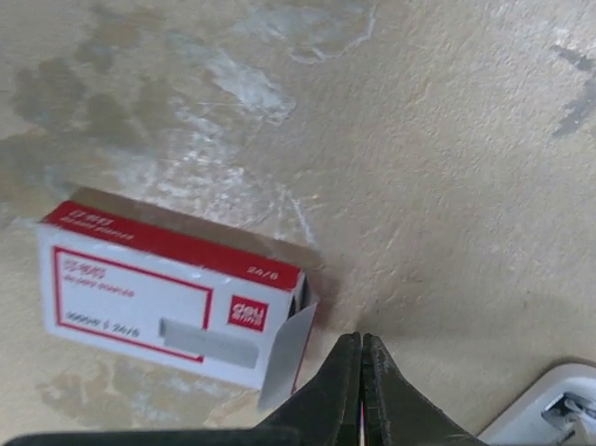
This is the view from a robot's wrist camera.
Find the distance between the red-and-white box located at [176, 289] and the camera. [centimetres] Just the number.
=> 13.5
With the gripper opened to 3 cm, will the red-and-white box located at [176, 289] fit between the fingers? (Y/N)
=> N
